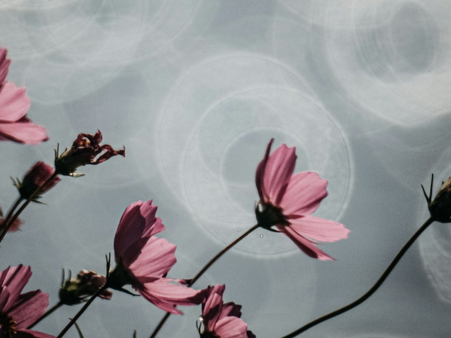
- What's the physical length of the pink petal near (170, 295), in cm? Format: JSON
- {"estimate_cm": 3.1}
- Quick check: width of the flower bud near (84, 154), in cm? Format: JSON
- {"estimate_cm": 1.8}
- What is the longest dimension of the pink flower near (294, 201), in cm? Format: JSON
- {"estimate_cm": 7.0}
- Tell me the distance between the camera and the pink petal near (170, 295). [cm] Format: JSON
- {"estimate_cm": 24.8}
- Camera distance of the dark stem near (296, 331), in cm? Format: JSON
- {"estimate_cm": 25.0}
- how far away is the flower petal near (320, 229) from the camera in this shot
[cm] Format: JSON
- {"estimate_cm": 28.0}
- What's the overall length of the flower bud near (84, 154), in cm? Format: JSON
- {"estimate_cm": 4.0}
